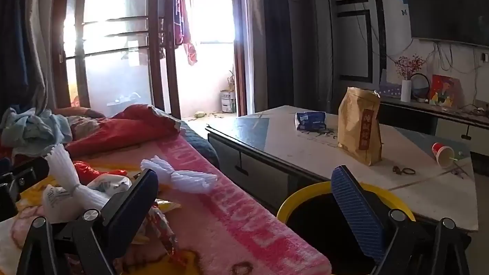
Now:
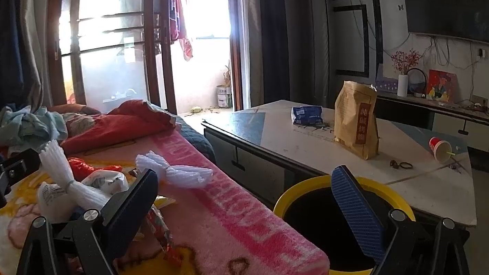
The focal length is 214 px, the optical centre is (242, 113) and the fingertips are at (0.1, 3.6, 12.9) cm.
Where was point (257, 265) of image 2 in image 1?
[260, 268]
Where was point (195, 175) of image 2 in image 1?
[200, 180]
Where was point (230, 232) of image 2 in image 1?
[234, 237]
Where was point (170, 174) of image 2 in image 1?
[175, 179]
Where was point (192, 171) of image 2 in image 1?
[197, 176]
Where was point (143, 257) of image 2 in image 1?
[148, 260]
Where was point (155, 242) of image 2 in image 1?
[160, 246]
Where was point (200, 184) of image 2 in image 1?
[205, 189]
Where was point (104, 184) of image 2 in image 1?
[110, 188]
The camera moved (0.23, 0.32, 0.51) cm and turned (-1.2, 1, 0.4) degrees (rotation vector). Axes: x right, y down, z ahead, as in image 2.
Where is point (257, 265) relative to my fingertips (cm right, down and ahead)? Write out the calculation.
Same point in image 1: (260, 268)
Lens distortion: too large to triangulate
Depth by eye ≈ 19.3 cm
Right of the camera ≈ 1.7 cm
Down from the camera ≈ 16.8 cm
Offset = (right, down, depth) - fingertips = (1.7, 16.8, 19.3) - (0.1, 3.6, 12.9) = (1.6, 13.2, 6.4) cm
Is that point where the fingertips would close? no
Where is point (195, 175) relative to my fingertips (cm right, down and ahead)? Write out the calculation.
Same point in image 1: (200, 180)
Lens distortion: small
Corrected for the turn = (200, 180) rotated by (1.2, -1, -0.4) degrees = (197, 176)
Parallax in x = 197 - 195 = 2 px, too small to triangulate
Depth by eye ≈ 32.5 cm
Right of the camera ≈ -7.5 cm
Down from the camera ≈ 9.8 cm
Offset = (right, down, depth) - fingertips = (-7.5, 9.8, 32.5) - (0.1, 3.6, 12.9) = (-7.6, 6.2, 19.6) cm
Is that point where the fingertips would close? no
